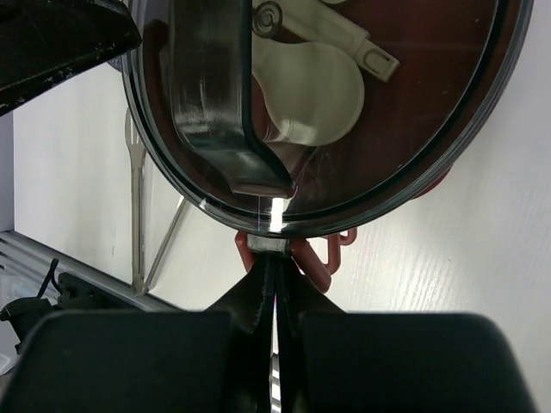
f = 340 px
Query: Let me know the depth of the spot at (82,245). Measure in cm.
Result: 56.7
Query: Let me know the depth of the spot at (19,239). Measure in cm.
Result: 65.2
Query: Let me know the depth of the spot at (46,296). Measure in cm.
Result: 62.6
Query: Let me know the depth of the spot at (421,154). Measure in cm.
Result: 9.5
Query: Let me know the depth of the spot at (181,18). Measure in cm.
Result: 7.5
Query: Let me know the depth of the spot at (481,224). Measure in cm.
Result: 30.5
